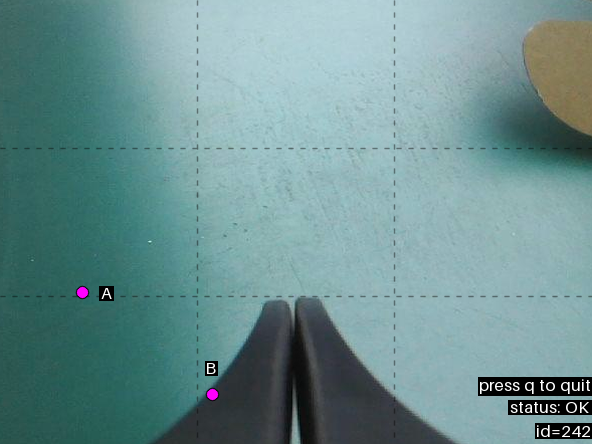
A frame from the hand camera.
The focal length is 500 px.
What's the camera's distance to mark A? ~36.1 cm
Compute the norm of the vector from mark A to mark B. ~31.6 cm
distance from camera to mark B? ~7.9 cm
